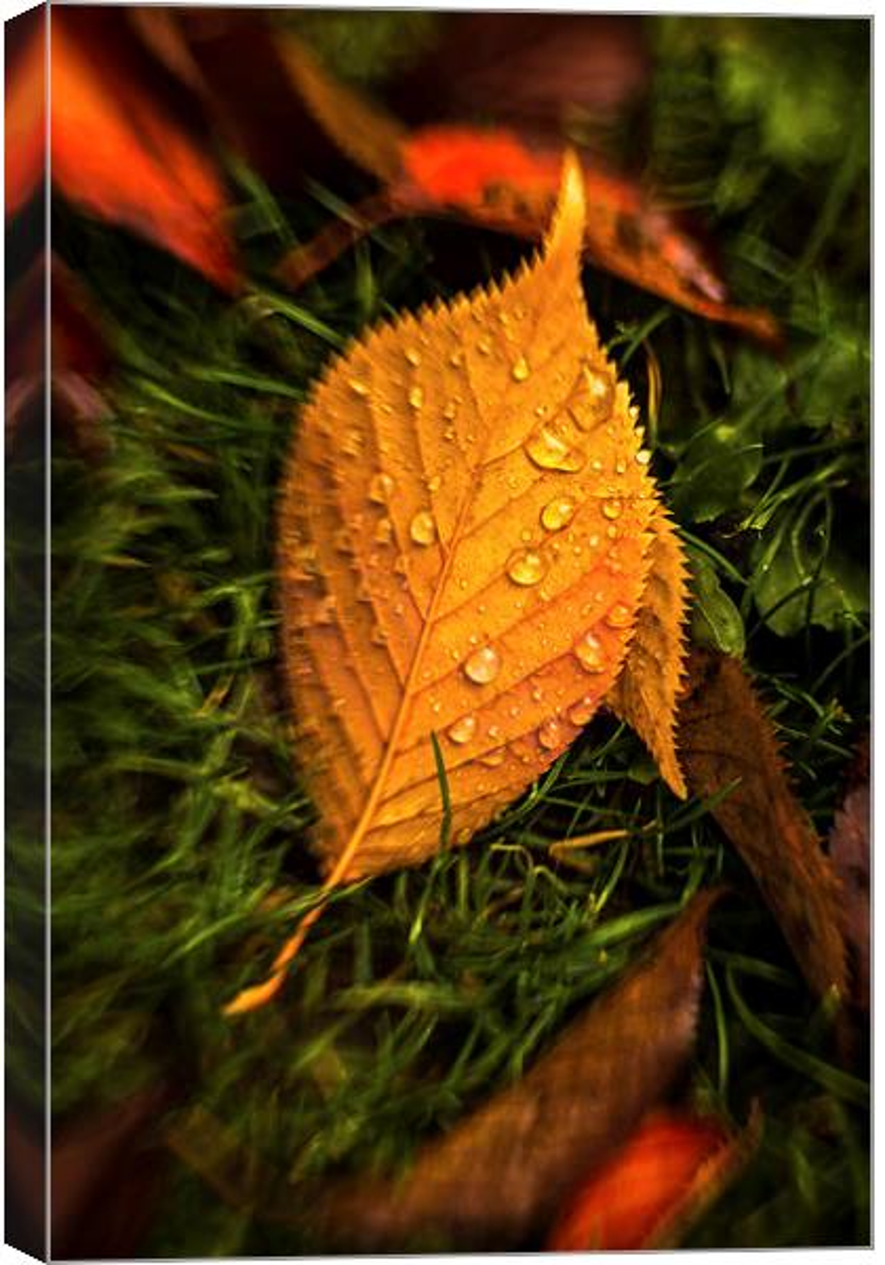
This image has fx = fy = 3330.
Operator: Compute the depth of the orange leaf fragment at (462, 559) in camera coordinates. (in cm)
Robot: Roughly 42.0 cm.
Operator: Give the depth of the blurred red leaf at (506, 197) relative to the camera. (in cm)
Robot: About 42.1 cm from the camera.
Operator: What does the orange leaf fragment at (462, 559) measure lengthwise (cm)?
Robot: About 11.3 cm, I think.
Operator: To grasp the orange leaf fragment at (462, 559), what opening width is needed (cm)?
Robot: Best guess: 5.3 cm.
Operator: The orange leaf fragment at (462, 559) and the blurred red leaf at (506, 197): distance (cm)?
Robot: roughly 4.6 cm
